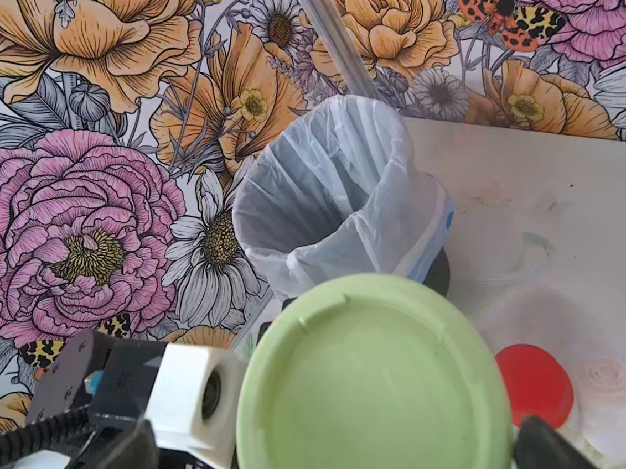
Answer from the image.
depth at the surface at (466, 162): 26.2 inches.
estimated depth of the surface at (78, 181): 22.9 inches.
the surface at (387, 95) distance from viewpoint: 32.9 inches.
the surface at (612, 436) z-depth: 14.9 inches.
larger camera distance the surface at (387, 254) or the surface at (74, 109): The surface at (74, 109).
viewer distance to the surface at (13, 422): 24.5 inches.
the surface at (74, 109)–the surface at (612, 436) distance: 30.4 inches.
